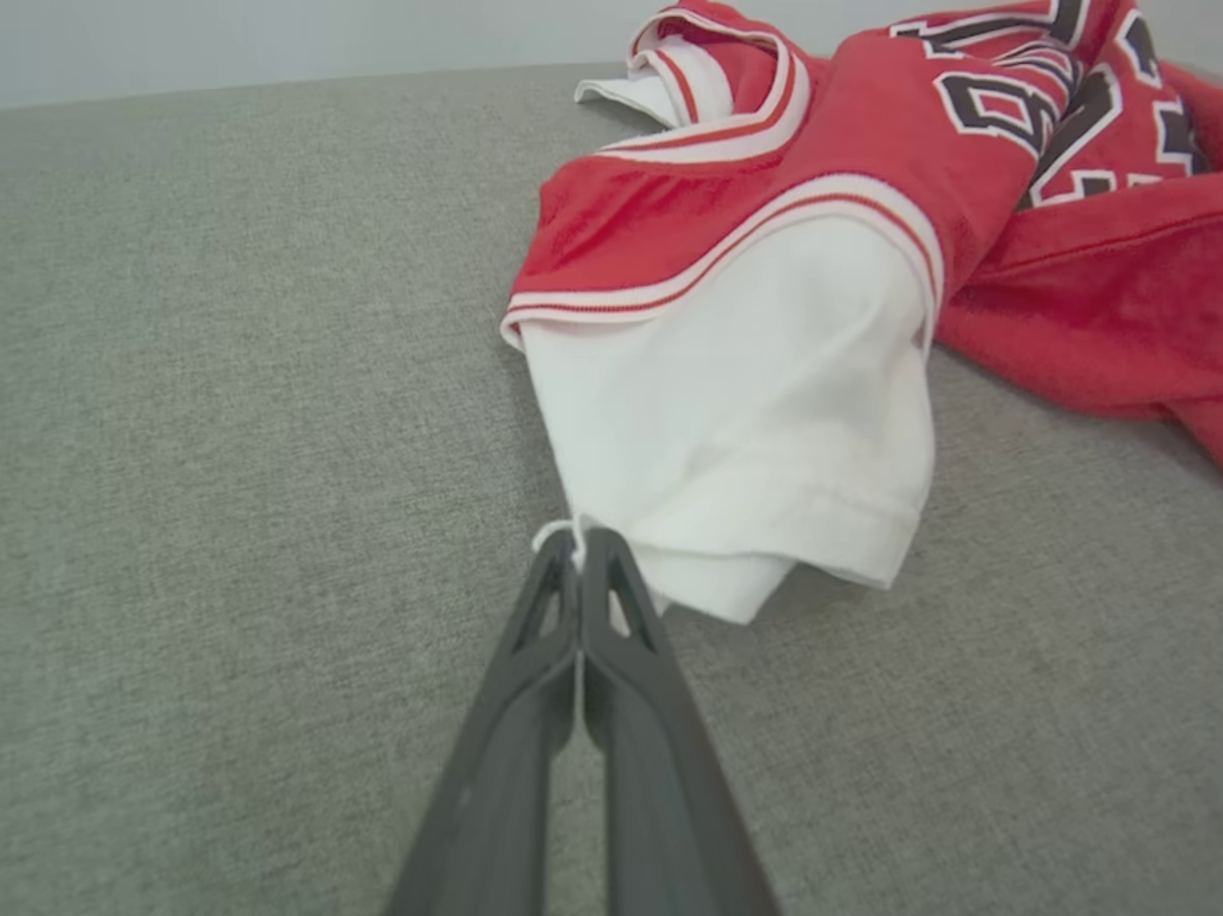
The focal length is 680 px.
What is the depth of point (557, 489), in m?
0.156
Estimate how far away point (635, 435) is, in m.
0.141
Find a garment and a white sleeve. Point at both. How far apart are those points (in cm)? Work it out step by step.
Garment: pixel (768, 240), depth ≈ 14.5 cm
White sleeve: pixel (736, 411), depth ≈ 12.5 cm
Gap in the image plane ≈ 4.1 cm
Depth gap = 14.5 − 12.5 = 2.0 cm
Straight-line distance = √(gap in the image plane² + depth gap²) = √(4.1² + 2.0²) = 4.6 cm
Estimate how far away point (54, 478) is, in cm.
14.7
